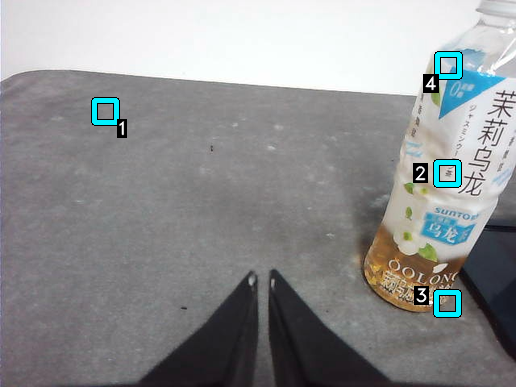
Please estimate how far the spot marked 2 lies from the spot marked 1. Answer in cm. 46.6 centimetres
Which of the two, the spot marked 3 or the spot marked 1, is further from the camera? the spot marked 1
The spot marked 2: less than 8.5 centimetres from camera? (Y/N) N
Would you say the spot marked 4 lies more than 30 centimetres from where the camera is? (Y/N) N
